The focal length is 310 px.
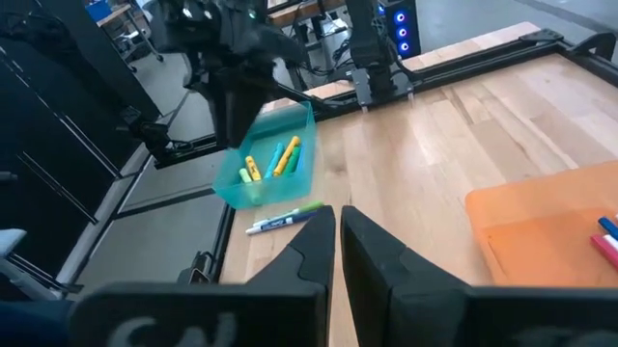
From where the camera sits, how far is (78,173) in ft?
8.20

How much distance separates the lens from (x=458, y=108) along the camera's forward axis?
2.087 feet

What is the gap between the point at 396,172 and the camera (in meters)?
0.56

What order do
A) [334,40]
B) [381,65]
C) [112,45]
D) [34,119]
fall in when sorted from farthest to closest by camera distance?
[112,45] > [334,40] > [34,119] > [381,65]

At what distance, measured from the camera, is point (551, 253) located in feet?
1.23

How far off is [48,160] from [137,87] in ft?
5.39

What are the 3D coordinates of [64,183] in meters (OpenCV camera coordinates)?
(-1.840, 0.060, 2.343)

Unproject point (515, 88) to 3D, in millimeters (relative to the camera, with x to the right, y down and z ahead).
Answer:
(407, -174, 622)

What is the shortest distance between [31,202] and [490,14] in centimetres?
397.1

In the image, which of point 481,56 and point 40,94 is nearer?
point 481,56

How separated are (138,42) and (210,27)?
5812mm

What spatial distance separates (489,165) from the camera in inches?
19.81

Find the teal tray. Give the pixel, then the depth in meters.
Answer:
(266,158), 0.738 meters

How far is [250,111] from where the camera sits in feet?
1.07

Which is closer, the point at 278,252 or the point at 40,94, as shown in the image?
the point at 278,252

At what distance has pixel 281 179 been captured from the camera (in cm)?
56.9

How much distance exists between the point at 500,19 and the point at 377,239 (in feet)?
11.36

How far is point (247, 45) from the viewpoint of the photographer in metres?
0.28
